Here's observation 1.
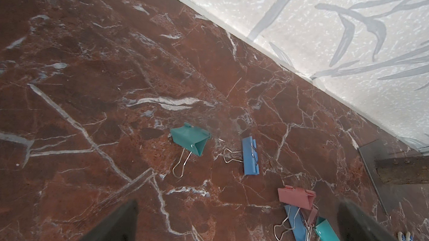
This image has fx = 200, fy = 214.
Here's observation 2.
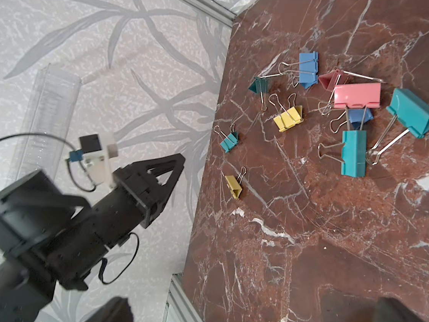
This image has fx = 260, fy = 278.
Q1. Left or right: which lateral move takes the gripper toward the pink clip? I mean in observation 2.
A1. right

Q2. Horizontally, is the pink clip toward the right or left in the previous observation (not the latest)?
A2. right

